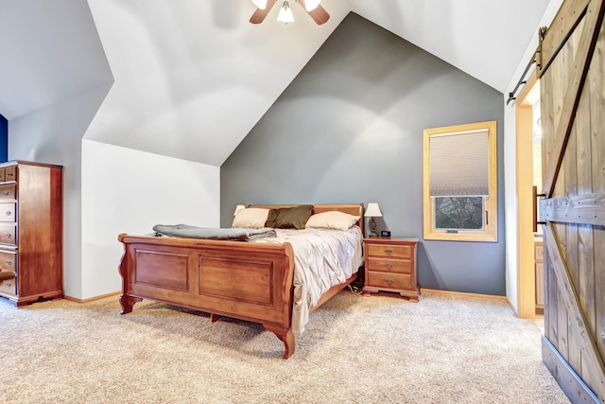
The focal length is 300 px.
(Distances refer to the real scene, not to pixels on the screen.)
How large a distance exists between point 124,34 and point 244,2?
1302 mm

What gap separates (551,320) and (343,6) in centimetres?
429

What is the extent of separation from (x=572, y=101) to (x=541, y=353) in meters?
1.73

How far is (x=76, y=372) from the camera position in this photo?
1.93 metres

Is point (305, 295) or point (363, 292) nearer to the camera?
point (305, 295)

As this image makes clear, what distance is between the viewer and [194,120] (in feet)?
13.9

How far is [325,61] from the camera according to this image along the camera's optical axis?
4.55 metres

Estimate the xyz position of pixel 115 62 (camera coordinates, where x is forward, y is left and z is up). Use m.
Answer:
(2.96, 1.84, 1.37)

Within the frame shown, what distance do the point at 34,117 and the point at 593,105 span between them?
5700mm

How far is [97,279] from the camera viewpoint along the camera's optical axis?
11.8ft

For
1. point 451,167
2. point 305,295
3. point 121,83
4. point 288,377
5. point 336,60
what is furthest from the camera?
point 336,60

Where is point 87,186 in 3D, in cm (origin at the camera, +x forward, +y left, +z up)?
(350, 252, 18)

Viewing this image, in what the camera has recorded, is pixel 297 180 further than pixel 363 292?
Yes

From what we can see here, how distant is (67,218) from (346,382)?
3.67 metres

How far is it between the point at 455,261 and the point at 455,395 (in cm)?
227

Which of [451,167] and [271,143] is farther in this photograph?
[271,143]

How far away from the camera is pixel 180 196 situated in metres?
4.68

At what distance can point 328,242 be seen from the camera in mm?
2914

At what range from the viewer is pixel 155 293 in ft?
9.26

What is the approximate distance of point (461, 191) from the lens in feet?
12.2

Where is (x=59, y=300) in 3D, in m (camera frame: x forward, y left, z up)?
(3.53, 2.87, -1.16)

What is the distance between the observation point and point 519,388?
175cm

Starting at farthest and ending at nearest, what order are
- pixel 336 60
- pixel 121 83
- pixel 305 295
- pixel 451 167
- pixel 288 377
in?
pixel 336 60, pixel 451 167, pixel 121 83, pixel 305 295, pixel 288 377
